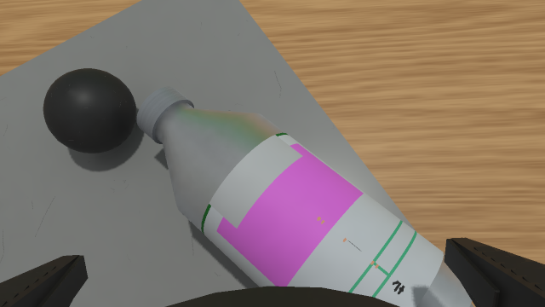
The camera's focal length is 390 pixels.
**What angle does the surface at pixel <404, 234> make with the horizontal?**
Approximately 48 degrees.

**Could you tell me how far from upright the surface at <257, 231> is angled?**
Approximately 63 degrees.

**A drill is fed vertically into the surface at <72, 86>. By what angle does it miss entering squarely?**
Approximately 8 degrees.

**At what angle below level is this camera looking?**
Approximately 68 degrees.

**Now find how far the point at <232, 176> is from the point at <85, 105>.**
Approximately 100 mm.

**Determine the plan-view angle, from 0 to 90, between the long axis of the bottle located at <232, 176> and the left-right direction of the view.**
Approximately 41 degrees.

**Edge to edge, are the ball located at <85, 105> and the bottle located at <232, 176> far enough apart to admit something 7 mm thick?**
Yes.

